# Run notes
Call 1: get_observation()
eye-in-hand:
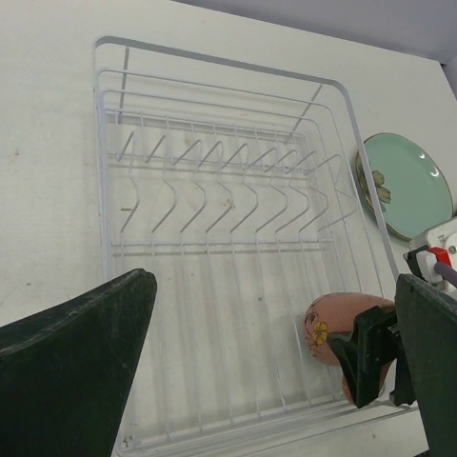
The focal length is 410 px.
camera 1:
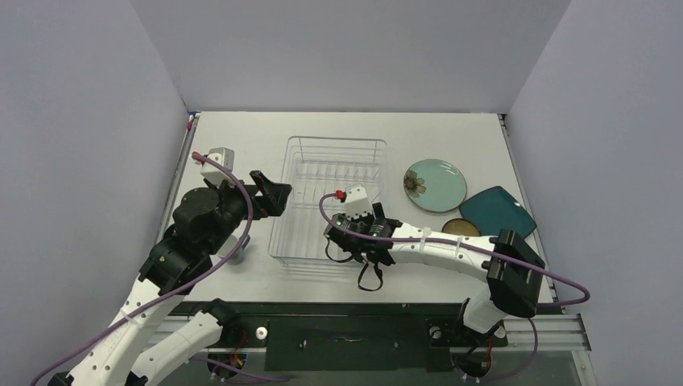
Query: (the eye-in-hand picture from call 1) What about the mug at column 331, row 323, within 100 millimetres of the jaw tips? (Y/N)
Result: N
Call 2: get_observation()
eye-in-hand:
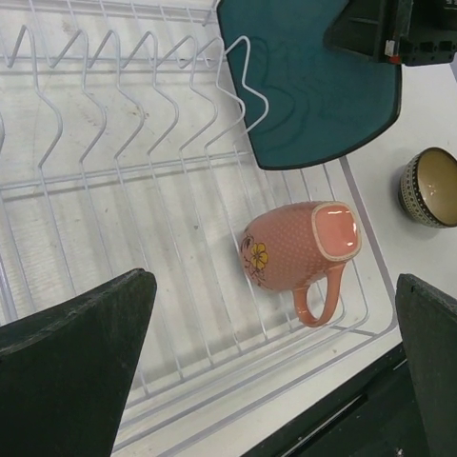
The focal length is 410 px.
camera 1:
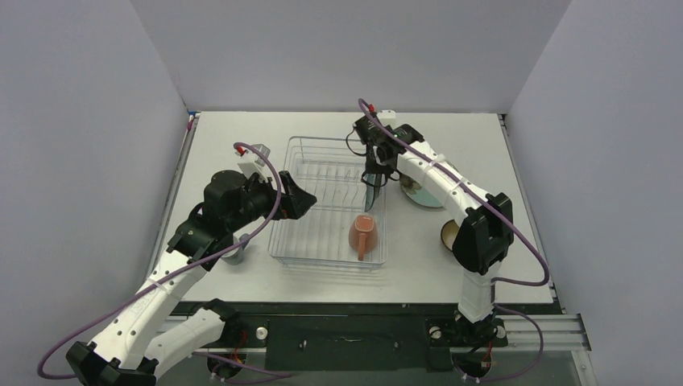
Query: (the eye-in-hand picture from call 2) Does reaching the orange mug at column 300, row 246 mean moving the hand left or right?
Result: right
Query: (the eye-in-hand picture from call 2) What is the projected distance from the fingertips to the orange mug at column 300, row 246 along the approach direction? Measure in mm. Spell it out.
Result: one hundred twenty-five millimetres
